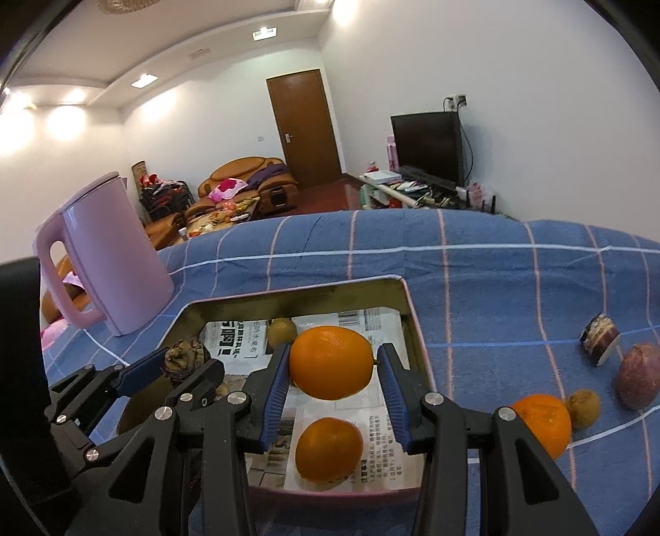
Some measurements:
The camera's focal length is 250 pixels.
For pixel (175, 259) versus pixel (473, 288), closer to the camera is pixel (473, 288).
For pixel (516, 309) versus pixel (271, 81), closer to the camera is pixel (516, 309).
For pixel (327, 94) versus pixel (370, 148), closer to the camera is pixel (370, 148).
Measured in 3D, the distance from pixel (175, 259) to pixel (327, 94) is 14.0 feet.
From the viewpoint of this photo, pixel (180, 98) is 8.8 feet away.
